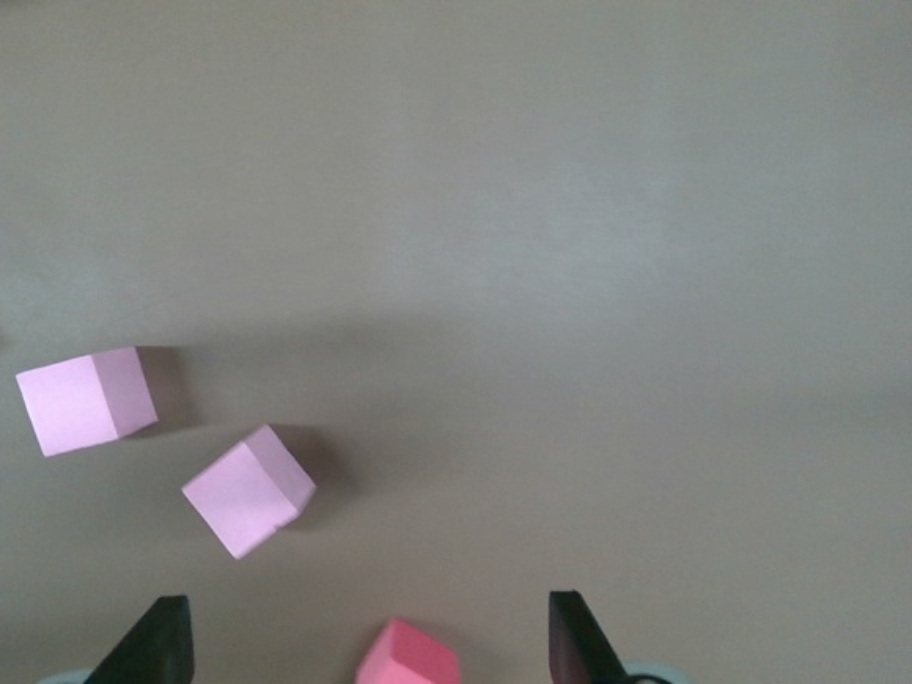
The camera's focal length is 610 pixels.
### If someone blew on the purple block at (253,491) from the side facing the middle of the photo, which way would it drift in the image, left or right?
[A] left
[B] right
A

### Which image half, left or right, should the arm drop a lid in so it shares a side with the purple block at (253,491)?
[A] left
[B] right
A

